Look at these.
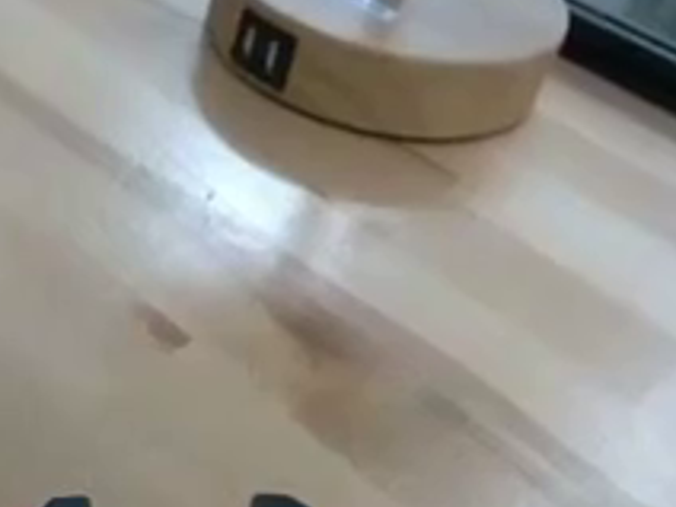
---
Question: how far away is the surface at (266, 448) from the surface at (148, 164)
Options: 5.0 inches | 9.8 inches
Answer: 5.0 inches

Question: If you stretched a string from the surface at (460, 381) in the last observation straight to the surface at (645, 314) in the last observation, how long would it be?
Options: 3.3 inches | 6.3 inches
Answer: 3.3 inches

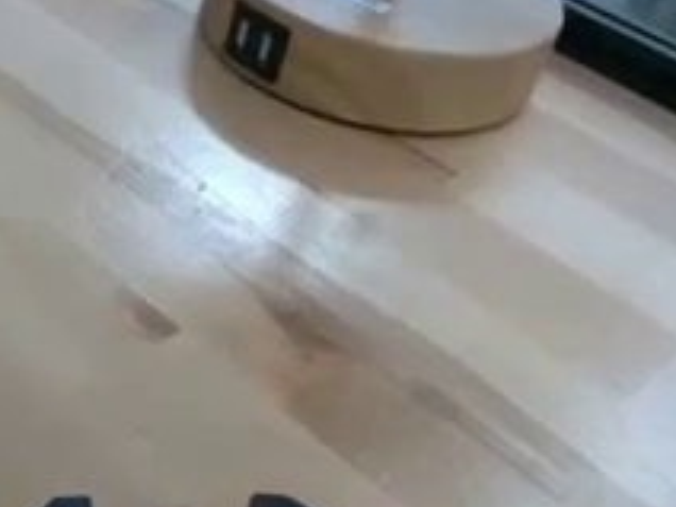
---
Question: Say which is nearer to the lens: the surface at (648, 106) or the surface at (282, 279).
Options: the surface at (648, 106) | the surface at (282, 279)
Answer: the surface at (282, 279)

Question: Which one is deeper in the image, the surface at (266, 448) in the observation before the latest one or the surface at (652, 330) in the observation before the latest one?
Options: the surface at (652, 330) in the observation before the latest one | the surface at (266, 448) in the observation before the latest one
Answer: the surface at (652, 330) in the observation before the latest one

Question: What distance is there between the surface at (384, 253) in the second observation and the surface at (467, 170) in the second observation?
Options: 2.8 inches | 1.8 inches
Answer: 2.8 inches

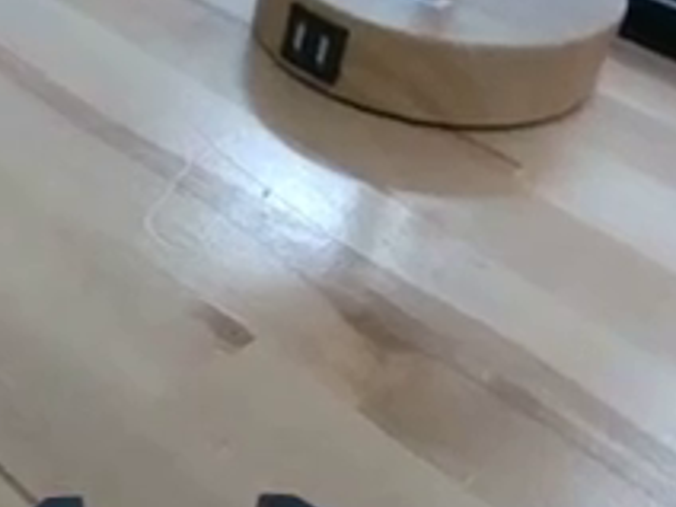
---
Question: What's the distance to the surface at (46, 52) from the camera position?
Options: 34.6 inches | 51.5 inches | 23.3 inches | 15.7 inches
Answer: 15.7 inches

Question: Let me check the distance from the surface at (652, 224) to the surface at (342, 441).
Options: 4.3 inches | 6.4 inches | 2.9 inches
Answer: 6.4 inches

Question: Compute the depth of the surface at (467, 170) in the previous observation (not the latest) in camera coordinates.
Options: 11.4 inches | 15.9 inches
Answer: 15.9 inches

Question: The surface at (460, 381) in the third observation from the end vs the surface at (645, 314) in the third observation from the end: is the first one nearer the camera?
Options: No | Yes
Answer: Yes

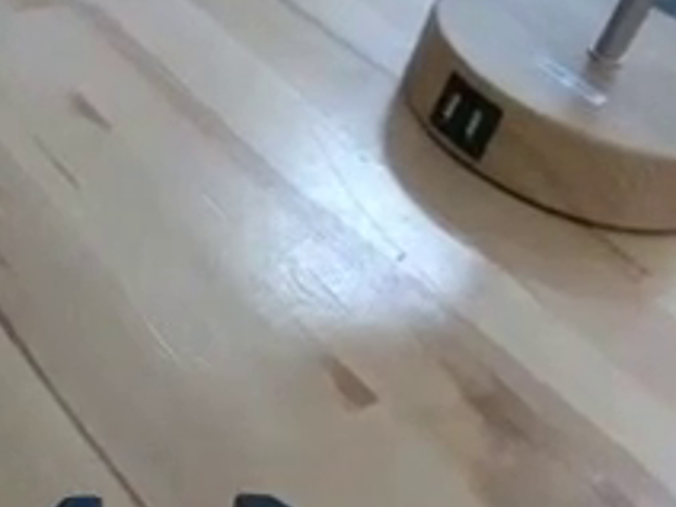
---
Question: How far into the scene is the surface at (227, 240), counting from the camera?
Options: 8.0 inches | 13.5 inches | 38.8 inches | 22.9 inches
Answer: 13.5 inches

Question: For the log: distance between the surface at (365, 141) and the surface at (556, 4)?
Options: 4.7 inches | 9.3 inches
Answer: 4.7 inches

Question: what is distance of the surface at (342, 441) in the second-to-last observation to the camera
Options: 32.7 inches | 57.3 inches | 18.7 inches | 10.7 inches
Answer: 10.7 inches

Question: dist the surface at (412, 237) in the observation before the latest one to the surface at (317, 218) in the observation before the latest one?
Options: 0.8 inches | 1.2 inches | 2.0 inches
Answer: 1.2 inches

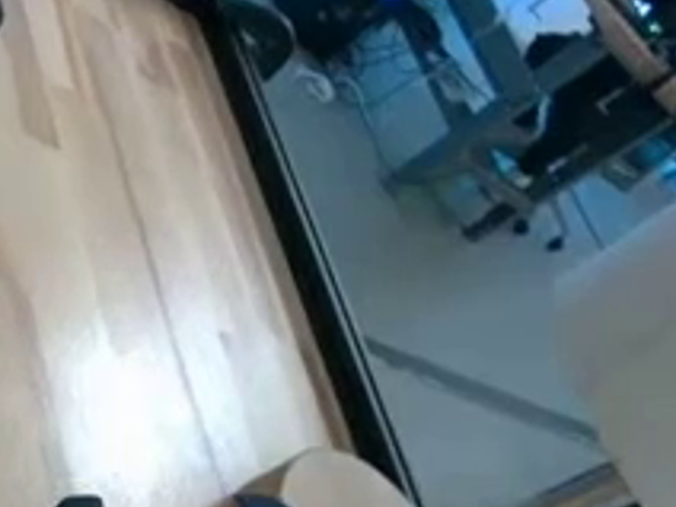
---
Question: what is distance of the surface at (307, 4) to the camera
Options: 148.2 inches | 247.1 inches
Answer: 148.2 inches

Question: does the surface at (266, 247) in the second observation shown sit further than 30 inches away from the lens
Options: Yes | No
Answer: No

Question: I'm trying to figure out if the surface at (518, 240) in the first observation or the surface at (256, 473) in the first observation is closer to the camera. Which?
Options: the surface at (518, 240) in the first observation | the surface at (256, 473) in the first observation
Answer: the surface at (256, 473) in the first observation

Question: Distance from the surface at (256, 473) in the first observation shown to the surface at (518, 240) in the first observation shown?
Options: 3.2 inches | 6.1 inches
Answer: 6.1 inches

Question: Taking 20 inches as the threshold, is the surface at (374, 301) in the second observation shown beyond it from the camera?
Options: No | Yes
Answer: No

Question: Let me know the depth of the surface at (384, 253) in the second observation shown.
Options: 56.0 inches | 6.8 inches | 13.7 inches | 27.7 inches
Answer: 13.7 inches

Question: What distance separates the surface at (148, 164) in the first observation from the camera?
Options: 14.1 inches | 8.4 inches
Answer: 14.1 inches

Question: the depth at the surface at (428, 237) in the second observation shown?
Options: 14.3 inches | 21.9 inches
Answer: 14.3 inches

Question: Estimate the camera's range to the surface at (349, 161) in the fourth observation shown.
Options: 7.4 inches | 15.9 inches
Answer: 15.9 inches

